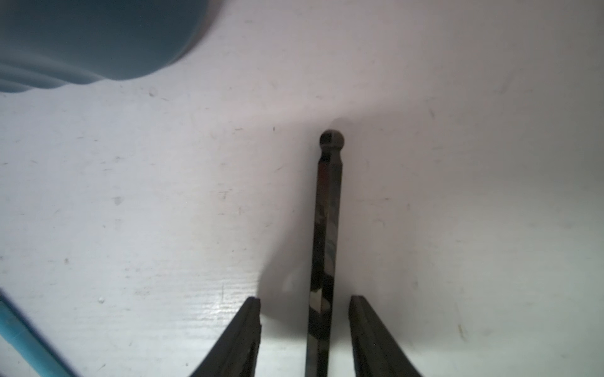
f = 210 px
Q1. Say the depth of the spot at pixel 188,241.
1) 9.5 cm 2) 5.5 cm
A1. 1)

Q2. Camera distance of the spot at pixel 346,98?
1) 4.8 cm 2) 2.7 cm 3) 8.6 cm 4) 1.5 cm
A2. 3)

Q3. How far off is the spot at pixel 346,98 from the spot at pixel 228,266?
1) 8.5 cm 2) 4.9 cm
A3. 1)

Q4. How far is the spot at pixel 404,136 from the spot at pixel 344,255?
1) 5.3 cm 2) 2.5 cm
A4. 1)

